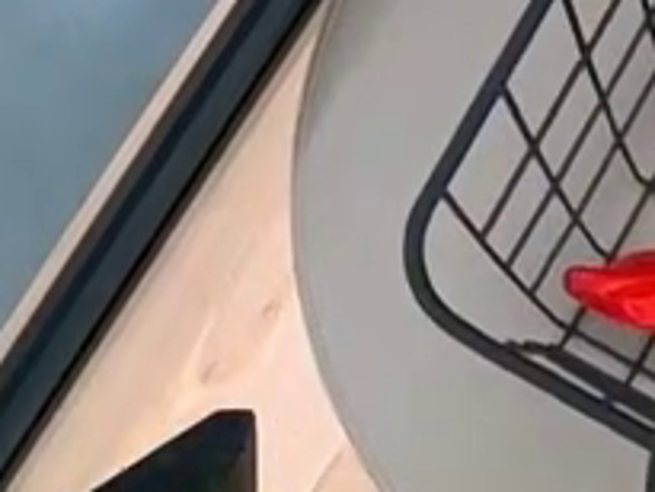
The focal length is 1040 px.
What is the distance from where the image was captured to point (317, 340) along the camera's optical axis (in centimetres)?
37.6

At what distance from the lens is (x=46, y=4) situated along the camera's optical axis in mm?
1340

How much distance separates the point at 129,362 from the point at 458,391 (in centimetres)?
12.6

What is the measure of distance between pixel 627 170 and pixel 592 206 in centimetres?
1.7

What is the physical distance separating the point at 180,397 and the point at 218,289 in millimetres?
43

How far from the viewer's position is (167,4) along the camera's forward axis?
4.249 feet

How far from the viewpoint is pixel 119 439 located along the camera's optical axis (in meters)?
0.389

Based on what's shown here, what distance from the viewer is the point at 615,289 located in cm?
32.4

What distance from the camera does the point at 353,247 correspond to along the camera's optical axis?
38.0 centimetres

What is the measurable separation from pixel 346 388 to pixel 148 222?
0.101 metres

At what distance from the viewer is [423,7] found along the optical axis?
0.393 metres

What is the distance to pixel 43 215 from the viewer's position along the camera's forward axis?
1.265 m

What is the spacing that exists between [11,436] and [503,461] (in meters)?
0.186

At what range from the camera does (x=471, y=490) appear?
1.139 feet

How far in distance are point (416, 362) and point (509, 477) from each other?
51 mm

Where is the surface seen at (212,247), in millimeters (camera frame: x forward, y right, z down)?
(397, -43, 1)

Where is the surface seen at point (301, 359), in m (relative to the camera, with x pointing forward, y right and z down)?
(0.376, -0.009, 0.042)

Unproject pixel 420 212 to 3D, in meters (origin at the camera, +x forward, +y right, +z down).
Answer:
(0.247, 0.022, -0.008)
